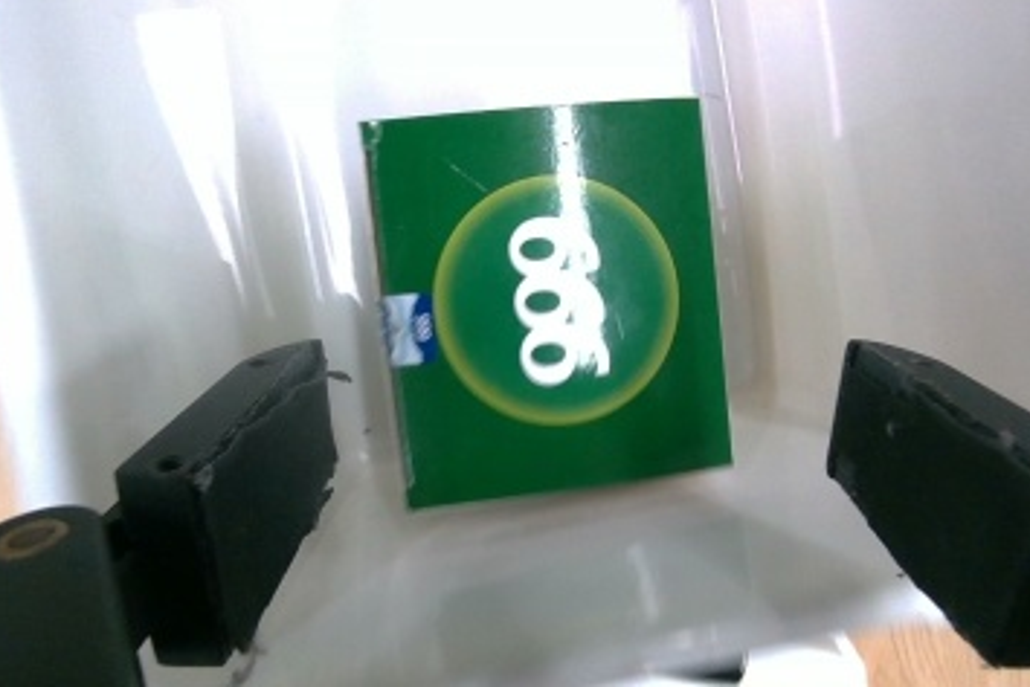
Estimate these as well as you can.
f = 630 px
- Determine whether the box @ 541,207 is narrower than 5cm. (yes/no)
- no
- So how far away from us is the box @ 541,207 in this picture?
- about 14.1cm
